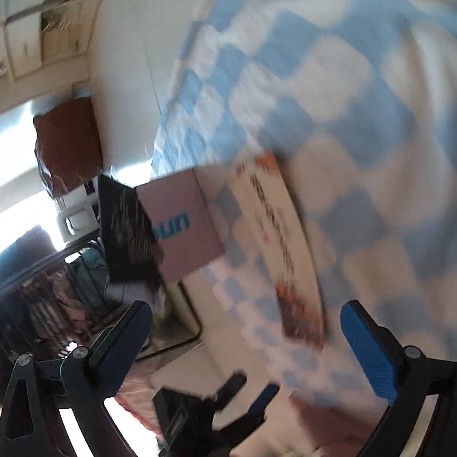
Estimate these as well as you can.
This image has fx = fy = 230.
Question: Horizontally in the photo, is the path from the brown bag near column 66, row 144 to the pink box near column 183, row 227 to the right or to the left?
Answer: right

Question: To bring the black metal rack near column 62, row 287 over to the brown bag near column 66, row 144, does the robot need to move it down or up in the image?
Answer: up

Question: Down or up in the picture: which way must the pink box near column 183, row 227 go to end up at the brown bag near column 66, row 144?
Answer: up

Question: Horizontally, relative to the long box near column 281, row 246, is the pink box near column 183, row 227 left or right in the picture?
Answer: left

Question: Horizontal direction for moving the black metal rack near column 62, row 287 to the pink box near column 183, row 227? (left/right)
Answer: right

Question: does moving the long box near column 281, row 246 to the brown bag near column 66, row 144 mean bringing it closer to the camera or farther from the camera?
Answer: farther

Question: Would carrying the long box near column 281, row 246 to the black metal rack near column 62, row 287 move it farther from the camera or closer to the camera?
Answer: farther

